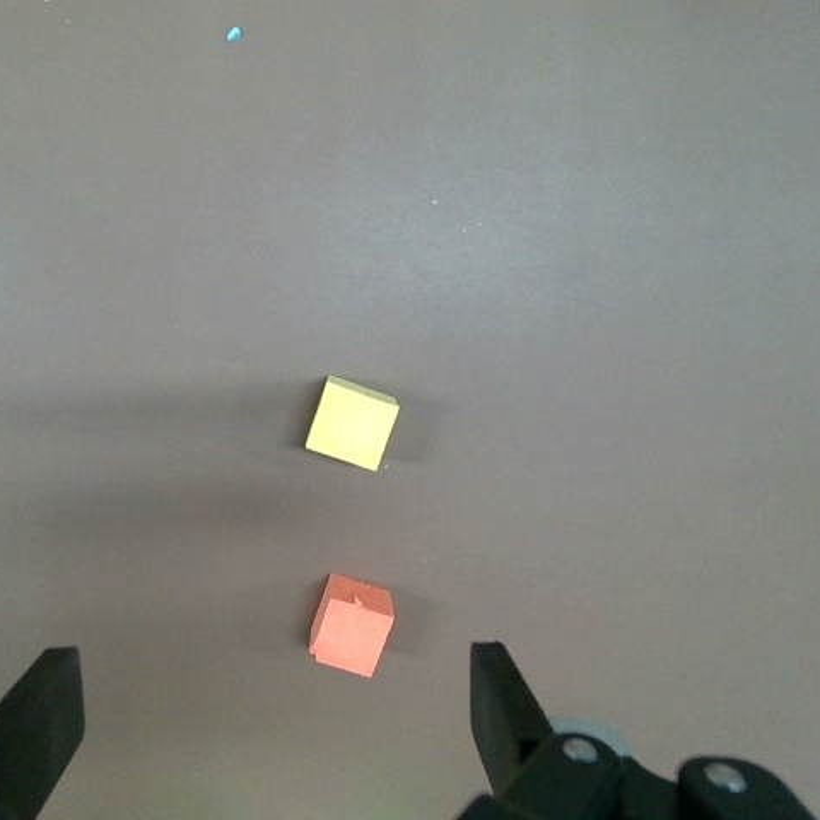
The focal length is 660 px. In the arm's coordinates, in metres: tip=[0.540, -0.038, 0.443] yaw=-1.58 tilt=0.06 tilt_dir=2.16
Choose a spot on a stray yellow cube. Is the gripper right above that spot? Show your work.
Stray yellow cube: pixel (354, 419)
Spot straight below the gripper: (327, 415)
Error right in the image ≈ 0.022 m
Error up in the image ≈ -0.004 m
Image right, in the arm's axes = (cos(yaw), sin(yaw)) = (cos(-1.58), sin(-1.58)) = (-0.009, -1.000)
Image up, in the arm's axes = (-sin(yaw), cos(yaw)) = (1.000, -0.009)
Move = error right · image right + error up · image up = 0.022 · (-0.009, -1.000) + (-0.004) · (1.000, -0.009) = (-0.004, -0.022) m
New position = tip + move = (0.540, -0.038) + (-0.004, -0.022) = (0.536, -0.060) m
Length of the move = √((-0.004)² + (-0.022)²) = 0.022 m
Lined up (within 0.02 m)? 0.022 ≥ 0.02, so no
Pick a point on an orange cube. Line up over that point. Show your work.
Orange cube: pixel (354, 619)
Spot straight below the gripper: (327, 415)
Error right in the image ≈ 0.022 m
Error up in the image ≈ -0.180 m
Image right, in the arm's axes = (cos(yaw), sin(yaw)) = (cos(-1.58), sin(-1.58)) = (-0.009, -1.000)
Image up, in the arm's axes = (-sin(yaw), cos(yaw)) = (1.000, -0.009)
Move = error right · image right + error up · image up = 0.022 · (-0.009, -1.000) + (-0.180) · (1.000, -0.009) = (-0.180, -0.020) m
New position = tip + move = (0.540, -0.038) + (-0.180, -0.020) = (0.360, -0.058) m
Length of the move = √((-0.180)² + (-0.020)²) = 0.181 m
Already lined up (within 0.02 m)? 0.181 ≥ 0.02, so no
